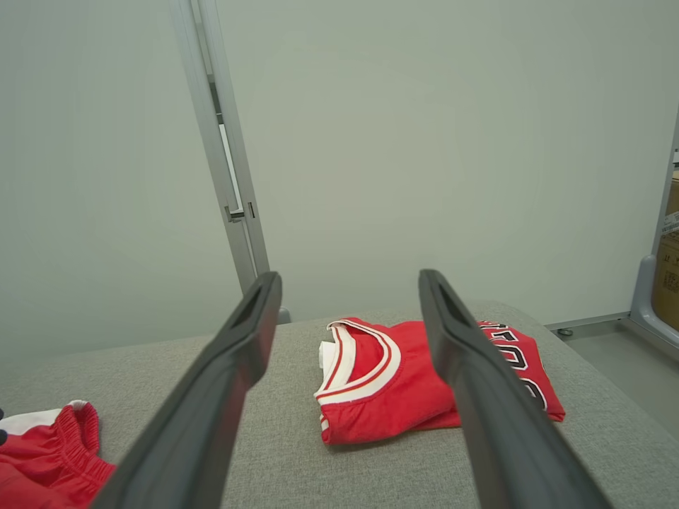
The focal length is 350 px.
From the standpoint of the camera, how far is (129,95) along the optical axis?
0.592 m

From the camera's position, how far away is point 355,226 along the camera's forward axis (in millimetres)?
725

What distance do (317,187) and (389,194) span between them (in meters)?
0.147

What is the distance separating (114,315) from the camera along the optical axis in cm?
71.4

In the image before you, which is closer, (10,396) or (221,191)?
(10,396)

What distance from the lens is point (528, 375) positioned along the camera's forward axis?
305 millimetres

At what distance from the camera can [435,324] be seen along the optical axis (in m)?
0.090

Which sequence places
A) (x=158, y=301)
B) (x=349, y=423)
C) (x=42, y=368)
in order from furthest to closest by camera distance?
1. (x=158, y=301)
2. (x=42, y=368)
3. (x=349, y=423)

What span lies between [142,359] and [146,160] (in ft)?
1.242

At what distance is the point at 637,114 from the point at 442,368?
934mm

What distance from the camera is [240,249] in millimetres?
708

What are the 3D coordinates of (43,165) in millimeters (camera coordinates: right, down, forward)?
(-538, -161, 607)

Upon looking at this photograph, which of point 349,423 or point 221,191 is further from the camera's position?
point 221,191

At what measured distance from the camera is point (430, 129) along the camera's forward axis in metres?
0.678

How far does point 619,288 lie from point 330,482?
3.142ft

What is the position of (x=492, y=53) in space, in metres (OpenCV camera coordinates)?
(0.287, -0.378, 0.640)

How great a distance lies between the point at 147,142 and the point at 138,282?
28.0cm

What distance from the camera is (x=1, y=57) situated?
0.546 metres

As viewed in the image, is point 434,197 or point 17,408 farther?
point 434,197

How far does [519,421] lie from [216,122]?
67.8 cm

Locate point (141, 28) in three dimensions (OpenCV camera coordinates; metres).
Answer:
(-0.334, -0.380, 0.563)

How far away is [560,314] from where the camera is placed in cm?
87.7

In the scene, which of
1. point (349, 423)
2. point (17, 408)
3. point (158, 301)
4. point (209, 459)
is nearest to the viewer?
point (209, 459)
